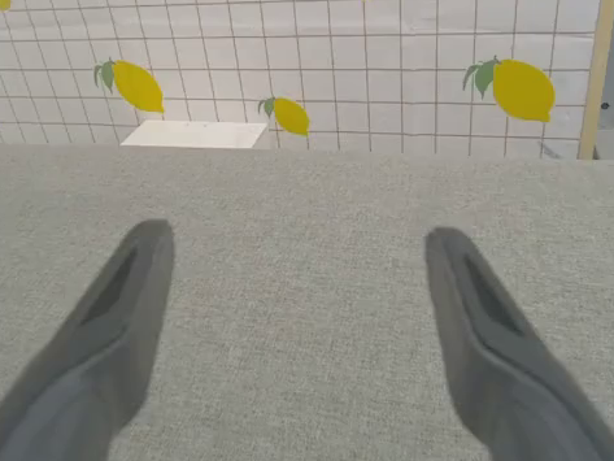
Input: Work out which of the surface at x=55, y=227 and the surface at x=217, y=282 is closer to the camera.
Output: The surface at x=217, y=282 is nearer.
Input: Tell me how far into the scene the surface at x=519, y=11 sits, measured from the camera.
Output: 74.6 cm.
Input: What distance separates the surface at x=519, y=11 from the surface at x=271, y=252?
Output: It comes to 56.3 cm.
